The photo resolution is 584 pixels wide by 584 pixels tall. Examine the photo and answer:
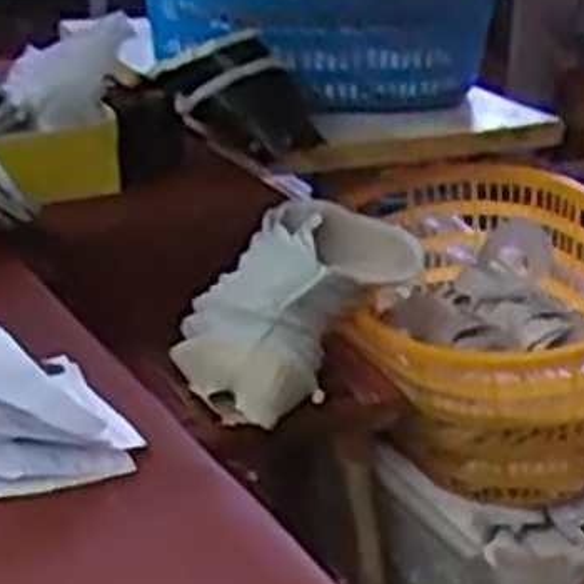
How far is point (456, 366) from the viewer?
1.514 metres

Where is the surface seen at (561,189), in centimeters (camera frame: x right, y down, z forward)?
(38.5, -14.6, 181.1)

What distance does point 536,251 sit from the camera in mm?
1796

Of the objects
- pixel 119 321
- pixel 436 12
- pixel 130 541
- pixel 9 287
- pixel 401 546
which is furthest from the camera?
pixel 436 12

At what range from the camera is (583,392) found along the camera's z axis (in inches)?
60.27

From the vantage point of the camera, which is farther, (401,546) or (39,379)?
(401,546)

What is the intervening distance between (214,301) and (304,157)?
257 millimetres

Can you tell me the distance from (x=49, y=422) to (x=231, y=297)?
0.507 m

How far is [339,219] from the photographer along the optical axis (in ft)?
5.100

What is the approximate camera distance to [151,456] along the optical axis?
3.462 feet

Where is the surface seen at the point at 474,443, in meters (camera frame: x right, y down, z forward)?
(0.232, 0.192, 1.597)

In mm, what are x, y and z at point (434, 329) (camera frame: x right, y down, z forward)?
(206, 54, 1826)

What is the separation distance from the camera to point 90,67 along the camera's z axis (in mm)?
1622

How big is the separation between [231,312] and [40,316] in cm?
30.2

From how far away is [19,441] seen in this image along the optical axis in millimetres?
1044

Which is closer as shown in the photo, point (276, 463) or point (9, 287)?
point (9, 287)

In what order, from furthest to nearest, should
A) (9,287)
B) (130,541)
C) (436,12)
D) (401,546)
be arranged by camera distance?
(436,12) → (401,546) → (9,287) → (130,541)

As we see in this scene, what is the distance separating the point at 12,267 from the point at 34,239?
3.49 inches

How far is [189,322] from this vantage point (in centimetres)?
153.0

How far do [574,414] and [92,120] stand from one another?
68.9 centimetres

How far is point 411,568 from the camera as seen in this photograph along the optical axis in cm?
160.8

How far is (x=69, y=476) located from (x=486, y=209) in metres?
0.983

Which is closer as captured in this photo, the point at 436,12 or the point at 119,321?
the point at 119,321
